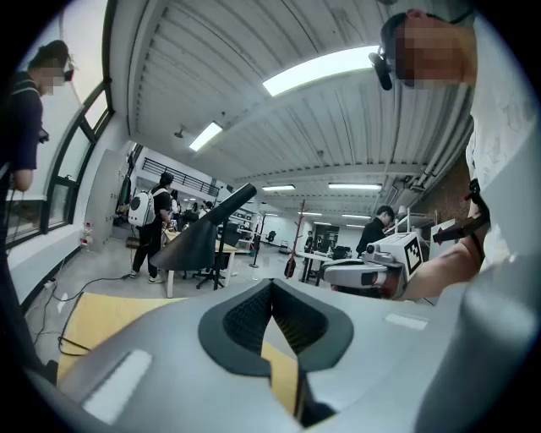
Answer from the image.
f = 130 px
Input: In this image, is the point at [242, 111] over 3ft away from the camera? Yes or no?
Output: Yes
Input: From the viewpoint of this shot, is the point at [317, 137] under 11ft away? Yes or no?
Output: Yes
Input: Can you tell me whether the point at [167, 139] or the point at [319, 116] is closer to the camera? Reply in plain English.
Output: Checking the point at [167, 139] against the point at [319, 116], the one with less depth is the point at [319, 116].
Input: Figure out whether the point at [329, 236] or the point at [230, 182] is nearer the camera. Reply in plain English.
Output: Of the point at [230, 182] and the point at [329, 236], the one in front from the camera's view is the point at [230, 182].
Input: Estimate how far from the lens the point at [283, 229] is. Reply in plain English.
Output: The distance between the lens and the point at [283, 229] is 17.5ft.
